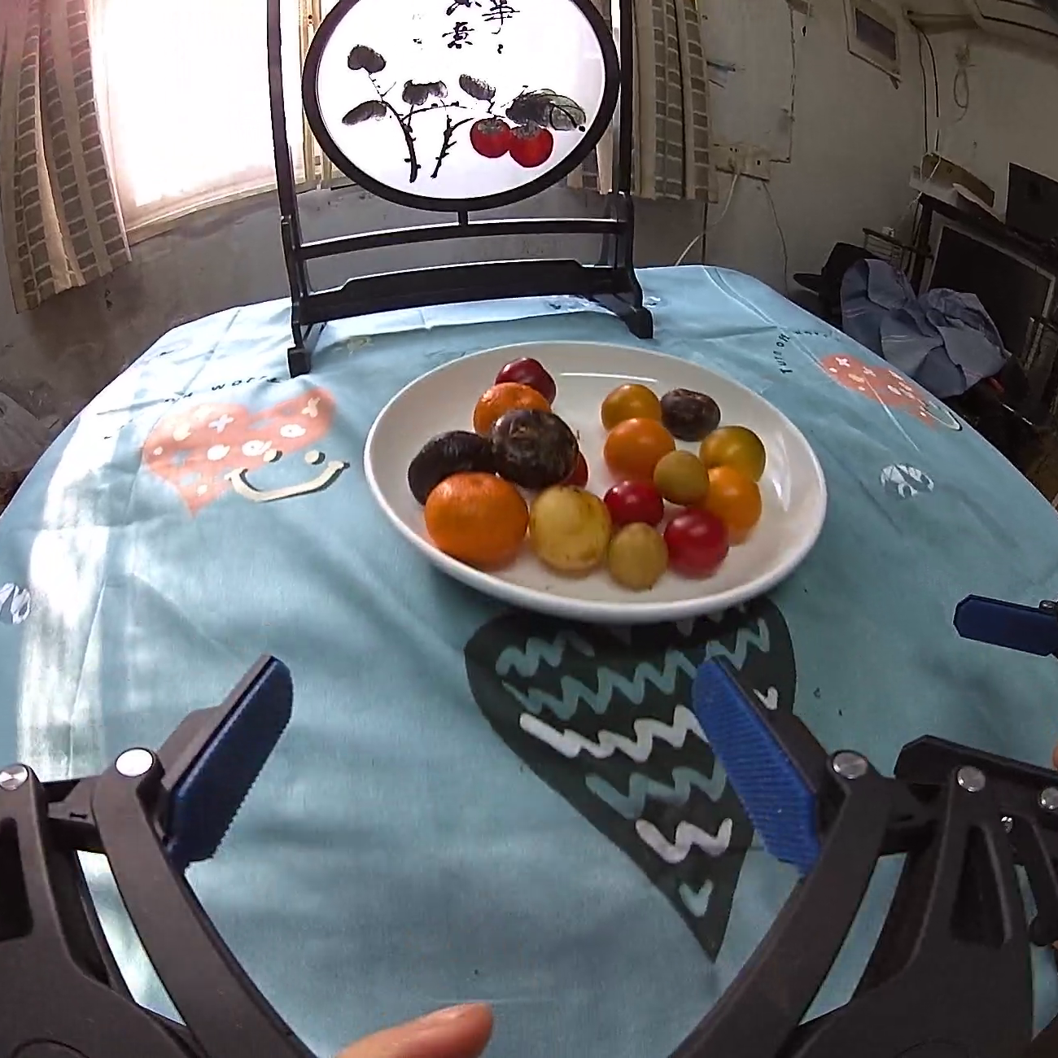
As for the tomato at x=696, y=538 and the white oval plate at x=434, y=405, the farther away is the white oval plate.
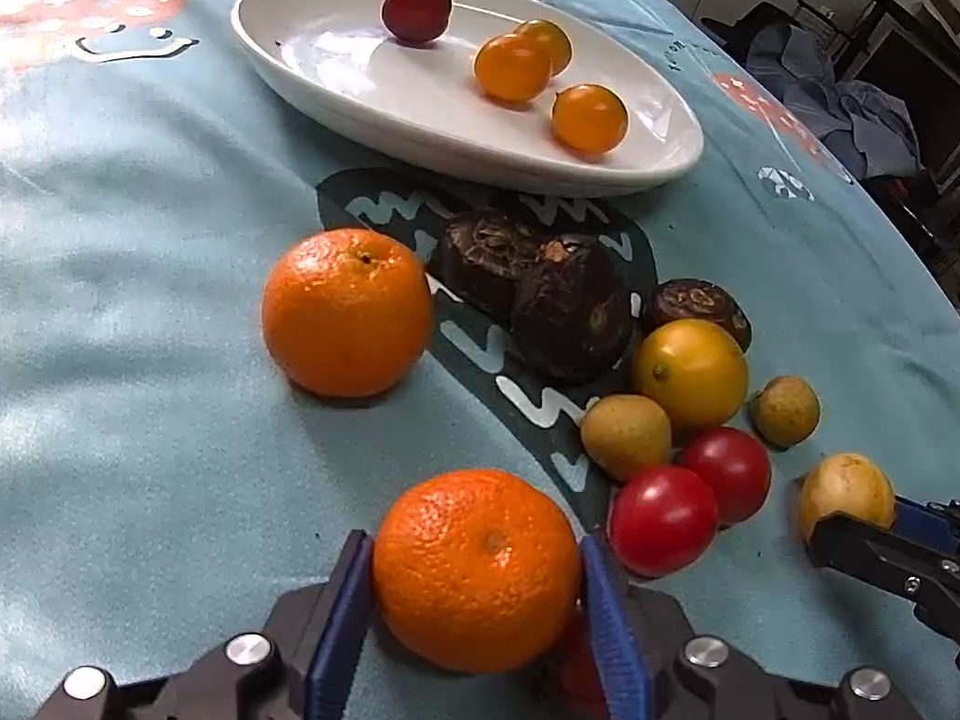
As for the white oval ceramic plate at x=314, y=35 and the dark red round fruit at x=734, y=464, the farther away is the white oval ceramic plate.
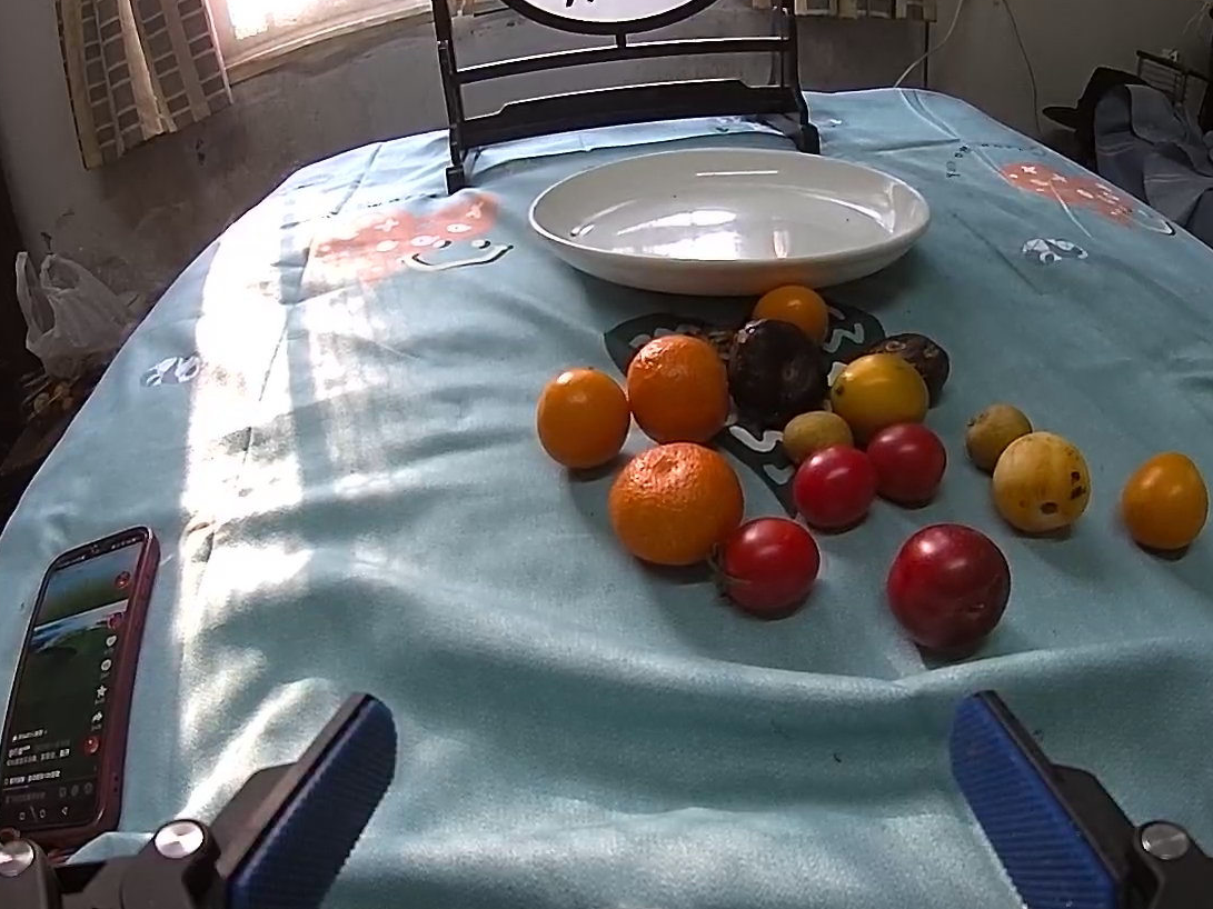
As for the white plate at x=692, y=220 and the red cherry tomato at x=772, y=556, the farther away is the white plate.
